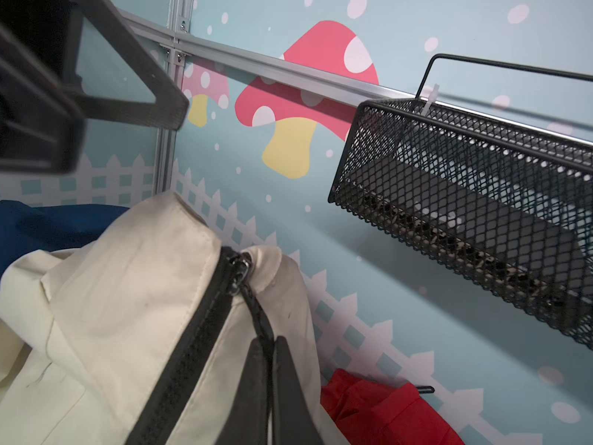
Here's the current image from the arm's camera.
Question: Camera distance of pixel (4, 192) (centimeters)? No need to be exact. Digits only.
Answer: 42

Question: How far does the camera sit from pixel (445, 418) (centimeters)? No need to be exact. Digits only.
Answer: 39

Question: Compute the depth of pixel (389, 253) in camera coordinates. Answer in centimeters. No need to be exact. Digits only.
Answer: 40

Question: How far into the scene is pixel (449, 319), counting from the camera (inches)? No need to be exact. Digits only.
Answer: 15

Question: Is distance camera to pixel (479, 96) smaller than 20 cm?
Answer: no

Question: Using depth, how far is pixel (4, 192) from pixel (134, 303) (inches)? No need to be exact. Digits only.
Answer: 23

